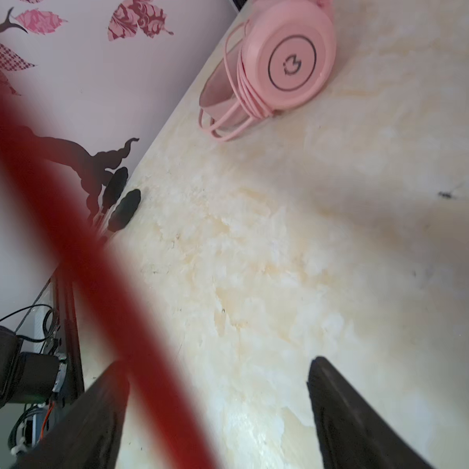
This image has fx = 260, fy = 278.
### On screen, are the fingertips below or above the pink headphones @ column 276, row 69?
Below.

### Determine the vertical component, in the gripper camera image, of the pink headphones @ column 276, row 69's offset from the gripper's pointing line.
Up by 98 millimeters.

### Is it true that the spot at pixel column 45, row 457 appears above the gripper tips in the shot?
No.

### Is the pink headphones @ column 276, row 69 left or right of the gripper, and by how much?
Right by 69 millimeters.

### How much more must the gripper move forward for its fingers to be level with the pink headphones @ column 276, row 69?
~264 millimeters.

